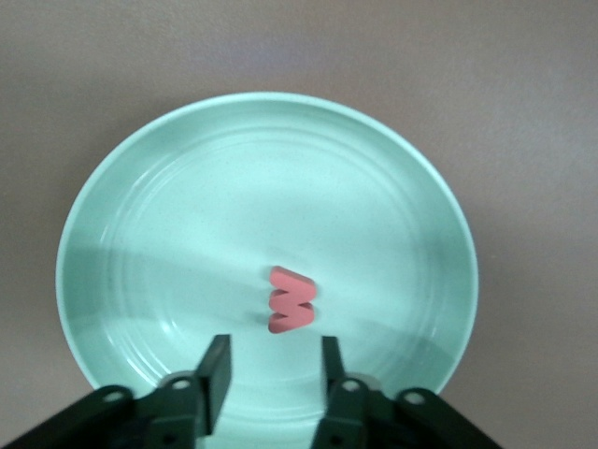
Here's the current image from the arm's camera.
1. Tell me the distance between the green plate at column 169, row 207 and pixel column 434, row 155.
13.2 cm
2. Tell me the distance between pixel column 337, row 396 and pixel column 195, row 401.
4.4 cm
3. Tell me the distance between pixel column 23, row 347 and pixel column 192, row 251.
11.9 cm
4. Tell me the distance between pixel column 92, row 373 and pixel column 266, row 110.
15.5 cm
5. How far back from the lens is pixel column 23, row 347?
20.4 cm
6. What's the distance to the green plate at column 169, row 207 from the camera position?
17.4 cm
